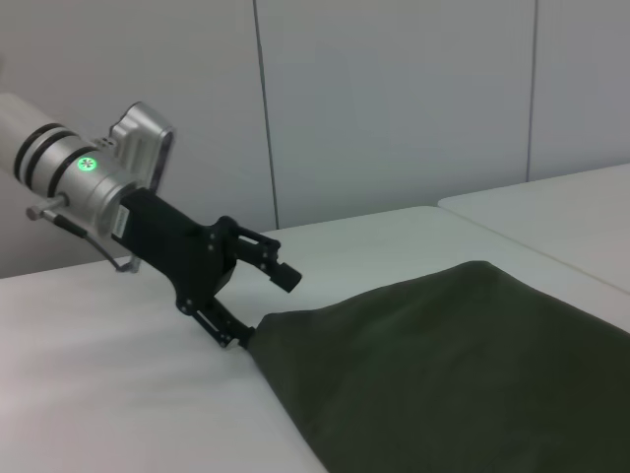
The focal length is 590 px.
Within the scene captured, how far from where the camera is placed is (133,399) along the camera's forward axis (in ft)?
1.41

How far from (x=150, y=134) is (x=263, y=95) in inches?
12.44

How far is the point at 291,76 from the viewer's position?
2.557ft

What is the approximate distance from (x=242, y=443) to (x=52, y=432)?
0.13 meters

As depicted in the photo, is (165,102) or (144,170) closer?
(144,170)

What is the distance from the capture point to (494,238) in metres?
0.68

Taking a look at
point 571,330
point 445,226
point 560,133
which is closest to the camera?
point 571,330

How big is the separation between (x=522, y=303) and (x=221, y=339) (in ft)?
0.84

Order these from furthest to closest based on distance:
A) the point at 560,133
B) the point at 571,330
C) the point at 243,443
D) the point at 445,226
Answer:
the point at 560,133 > the point at 445,226 > the point at 571,330 > the point at 243,443

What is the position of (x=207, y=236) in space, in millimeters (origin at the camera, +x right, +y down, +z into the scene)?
(-82, 0, 432)

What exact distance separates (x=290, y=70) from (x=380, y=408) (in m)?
0.52

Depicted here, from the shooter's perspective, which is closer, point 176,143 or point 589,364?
point 589,364

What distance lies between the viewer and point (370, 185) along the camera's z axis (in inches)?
33.63

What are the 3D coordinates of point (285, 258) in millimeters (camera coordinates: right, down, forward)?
(-40, 24, 676)

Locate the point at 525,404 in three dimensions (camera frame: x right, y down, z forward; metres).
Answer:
(0.130, 0.106, 0.382)

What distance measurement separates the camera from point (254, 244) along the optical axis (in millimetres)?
455

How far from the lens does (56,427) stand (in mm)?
405

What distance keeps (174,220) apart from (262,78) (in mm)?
387

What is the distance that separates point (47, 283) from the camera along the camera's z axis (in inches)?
25.74

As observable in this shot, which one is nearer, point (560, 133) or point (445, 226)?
point (445, 226)

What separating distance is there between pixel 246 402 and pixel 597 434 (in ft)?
0.73

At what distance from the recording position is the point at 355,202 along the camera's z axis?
856 millimetres

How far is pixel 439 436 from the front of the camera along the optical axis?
0.36 m
